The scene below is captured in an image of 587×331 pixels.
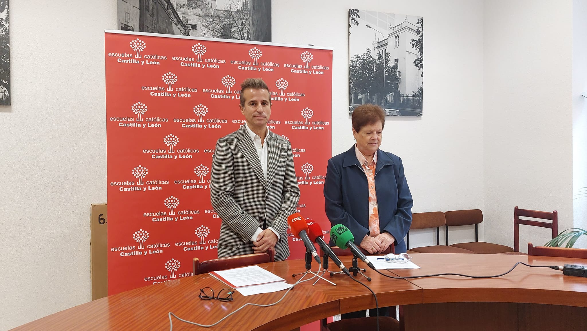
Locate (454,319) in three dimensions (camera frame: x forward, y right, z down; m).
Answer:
(1.60, 0.67, 0.64)

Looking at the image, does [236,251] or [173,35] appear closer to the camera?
[236,251]

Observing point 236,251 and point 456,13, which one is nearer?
point 236,251

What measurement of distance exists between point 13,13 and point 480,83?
470cm

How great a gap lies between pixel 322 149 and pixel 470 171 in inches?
90.4

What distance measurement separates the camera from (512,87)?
417 cm

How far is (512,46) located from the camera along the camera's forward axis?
416 centimetres

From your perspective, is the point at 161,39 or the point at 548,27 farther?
the point at 548,27

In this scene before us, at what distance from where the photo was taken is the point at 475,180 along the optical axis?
4566mm

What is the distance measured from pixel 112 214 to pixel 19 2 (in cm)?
188

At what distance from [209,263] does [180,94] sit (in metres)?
1.52

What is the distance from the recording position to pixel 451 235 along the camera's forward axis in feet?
14.6

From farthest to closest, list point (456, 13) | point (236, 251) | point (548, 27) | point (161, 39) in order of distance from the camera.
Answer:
point (456, 13)
point (548, 27)
point (161, 39)
point (236, 251)

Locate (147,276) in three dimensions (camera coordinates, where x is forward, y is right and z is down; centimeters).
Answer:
(273, -105, 80)

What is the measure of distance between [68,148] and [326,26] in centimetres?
263

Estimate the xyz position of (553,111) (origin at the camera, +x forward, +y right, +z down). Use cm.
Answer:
(371, 253, -53)

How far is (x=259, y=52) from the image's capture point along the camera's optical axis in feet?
10.0

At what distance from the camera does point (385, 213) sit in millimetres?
2281

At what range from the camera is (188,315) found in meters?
1.23

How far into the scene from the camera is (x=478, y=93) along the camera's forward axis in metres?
4.55

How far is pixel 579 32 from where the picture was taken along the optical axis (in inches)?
140

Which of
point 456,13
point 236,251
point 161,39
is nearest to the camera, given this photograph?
point 236,251

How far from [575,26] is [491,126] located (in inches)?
50.2
